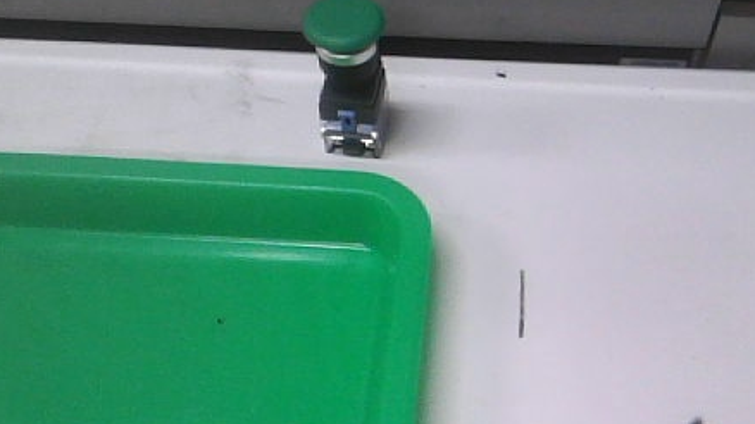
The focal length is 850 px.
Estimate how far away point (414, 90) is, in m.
0.472
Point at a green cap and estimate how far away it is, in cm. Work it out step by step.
Pixel: (345, 21)
Edge pixels: (304, 24), (383, 24)
Size in the image = 383 - 304 = 79 px
True size ≈ 3.6 cm
Distance = focal length · true size / size in the image = 850 · 3.6 / 79 = 38.7 cm
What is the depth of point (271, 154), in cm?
44.3
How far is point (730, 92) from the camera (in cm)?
47.5
